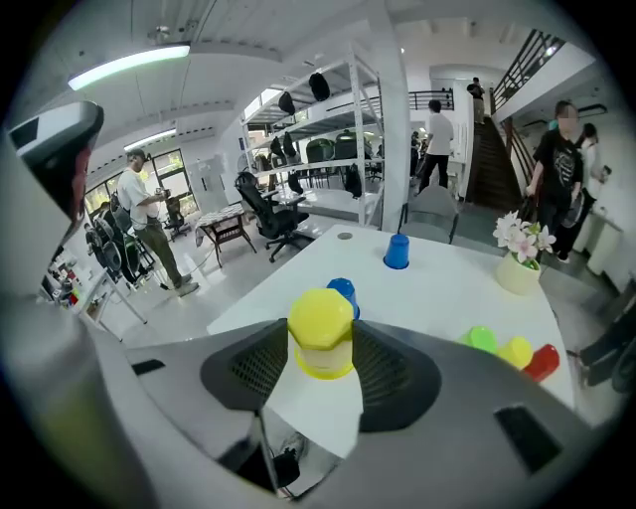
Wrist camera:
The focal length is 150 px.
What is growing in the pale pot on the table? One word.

Flowers

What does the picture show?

A gripper holds a yellow object over a white table with colorful cups and a flower pot, in a large room with several people.

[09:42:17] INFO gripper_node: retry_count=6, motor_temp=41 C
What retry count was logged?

6 retries

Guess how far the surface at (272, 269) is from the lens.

5.8 ft.

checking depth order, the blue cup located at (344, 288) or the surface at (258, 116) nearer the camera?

The blue cup located at (344, 288).

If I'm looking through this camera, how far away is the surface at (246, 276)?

5.6 ft.

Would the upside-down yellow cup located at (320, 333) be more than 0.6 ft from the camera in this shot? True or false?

False.

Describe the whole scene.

A dark gripper holds a yellow object above a white table with blue, green, yellow and red cup-like items and a pot of pale flowers. Behind it is a bright, open room with office chairs, white metal shelving and a staircase. Several people are standing around the room.

